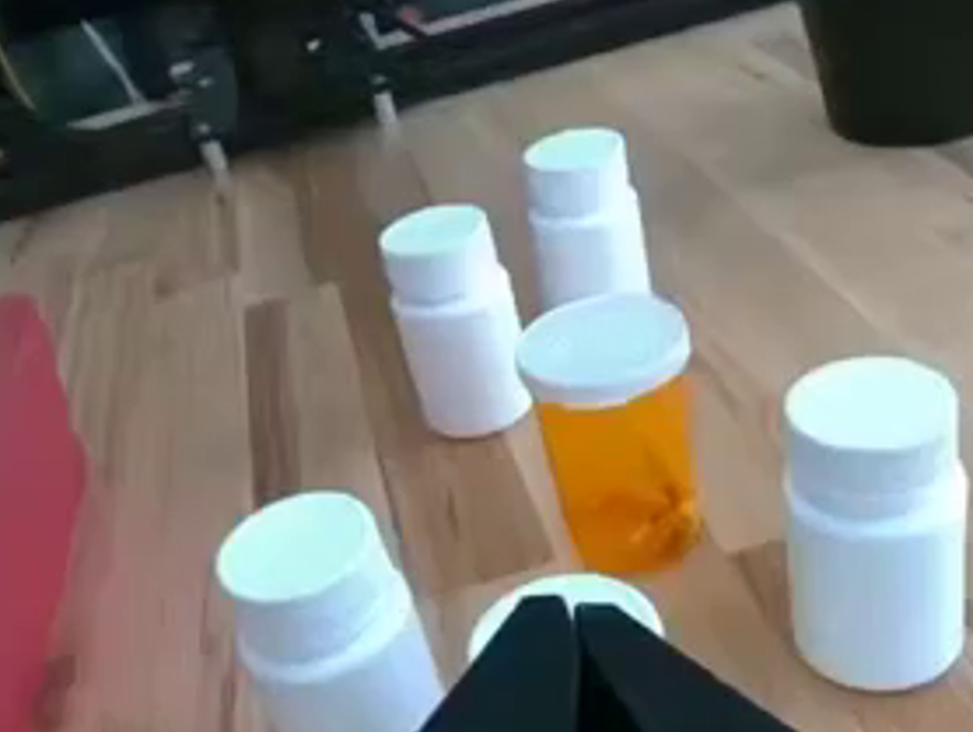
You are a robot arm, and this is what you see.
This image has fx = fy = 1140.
**Question:** If the robot clears objects from right to left in the image, which does it pick first, the white bottle at <873, 474> or the white-capped bottle at <586, 222>?
**Answer:** the white bottle

**Question:** Suppose a tracker confused the two and placed the white bottle at <873, 474> at the white-capped bottle at <586, 222>'s location. In the image, is its error toward the left or right?
**Answer:** left

